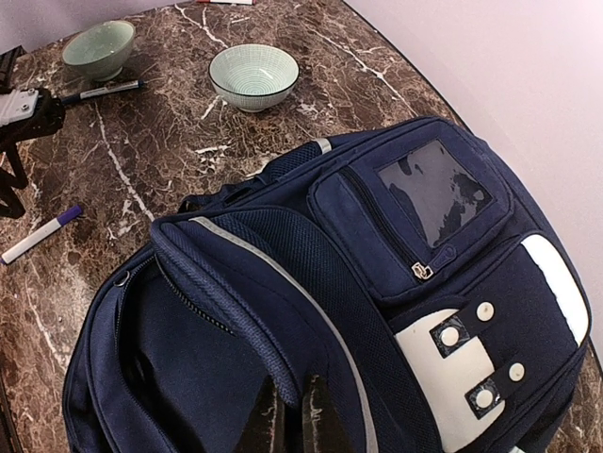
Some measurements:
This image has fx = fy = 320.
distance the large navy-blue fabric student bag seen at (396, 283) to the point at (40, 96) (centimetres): 33.1
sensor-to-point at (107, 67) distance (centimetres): 37.3
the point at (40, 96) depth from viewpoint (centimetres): 20.6
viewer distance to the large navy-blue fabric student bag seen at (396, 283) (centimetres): 22.7
